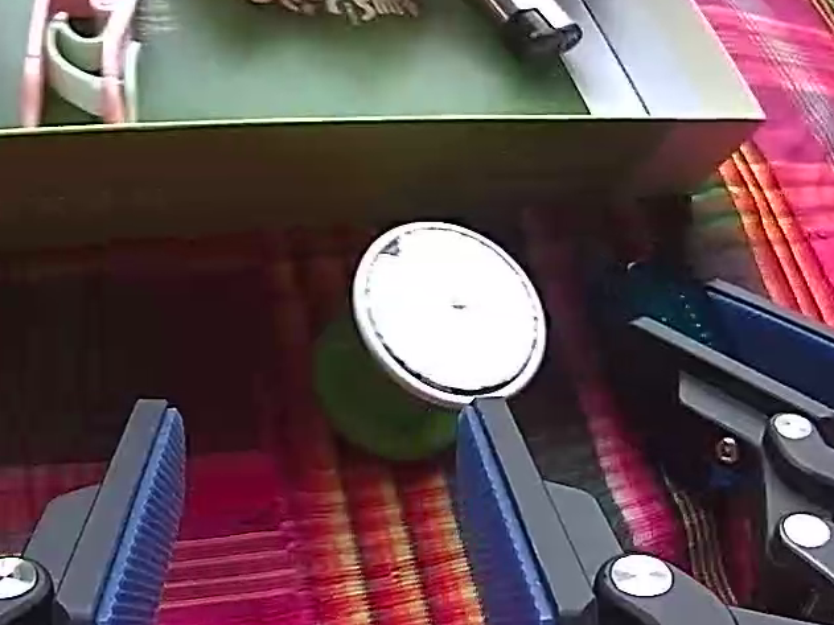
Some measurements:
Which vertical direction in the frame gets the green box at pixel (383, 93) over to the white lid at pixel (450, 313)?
down
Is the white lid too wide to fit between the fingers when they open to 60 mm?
no
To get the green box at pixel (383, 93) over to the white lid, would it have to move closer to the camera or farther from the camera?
closer
